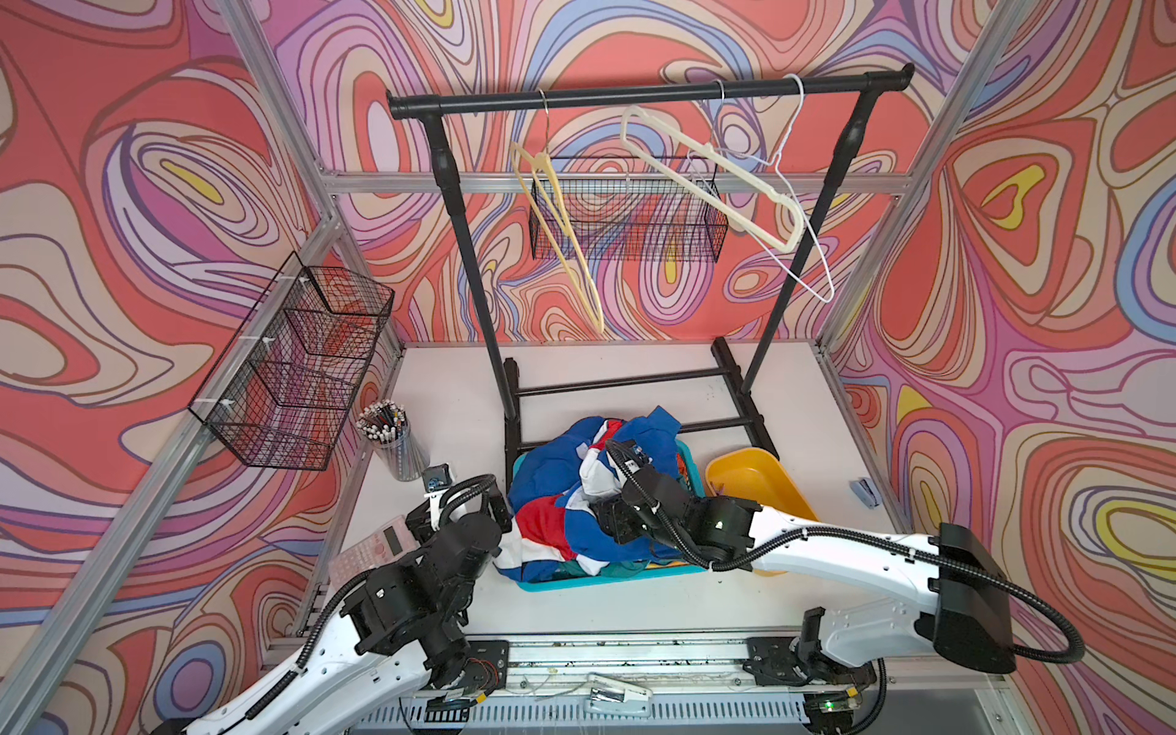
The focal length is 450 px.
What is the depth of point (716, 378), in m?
1.140
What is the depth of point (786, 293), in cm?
85.1
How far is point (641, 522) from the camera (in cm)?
59.3
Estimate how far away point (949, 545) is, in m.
0.440
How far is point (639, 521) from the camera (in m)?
0.578
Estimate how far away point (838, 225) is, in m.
1.001
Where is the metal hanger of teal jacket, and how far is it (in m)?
(725, 211), 0.646 m
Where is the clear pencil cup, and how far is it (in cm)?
(385, 425), 83.5 cm
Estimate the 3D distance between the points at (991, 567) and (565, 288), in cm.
93.7
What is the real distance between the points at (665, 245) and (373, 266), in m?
0.683
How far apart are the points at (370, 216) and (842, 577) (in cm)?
106.5
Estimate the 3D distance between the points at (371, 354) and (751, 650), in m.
0.853
